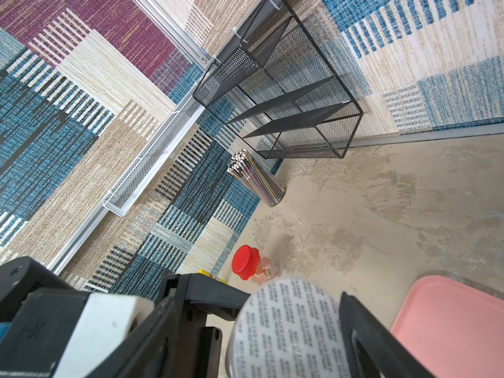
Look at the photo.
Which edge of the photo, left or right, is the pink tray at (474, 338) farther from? left
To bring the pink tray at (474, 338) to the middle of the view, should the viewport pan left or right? right
